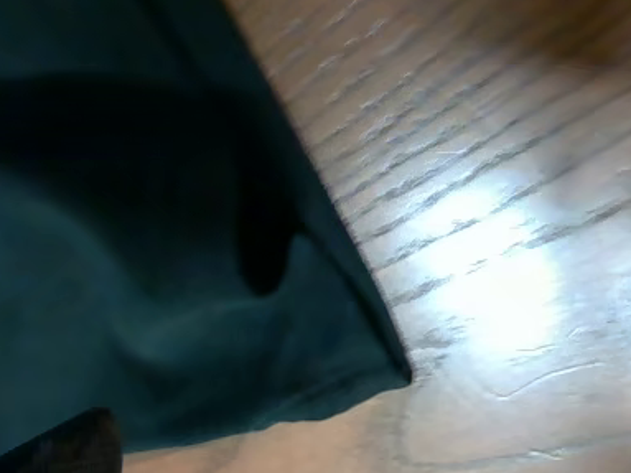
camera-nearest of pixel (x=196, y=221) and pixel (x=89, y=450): Pixel (x=89, y=450)
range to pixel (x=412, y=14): 10.6 cm
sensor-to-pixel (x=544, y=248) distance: 12.2 cm
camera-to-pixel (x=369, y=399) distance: 16.3 cm
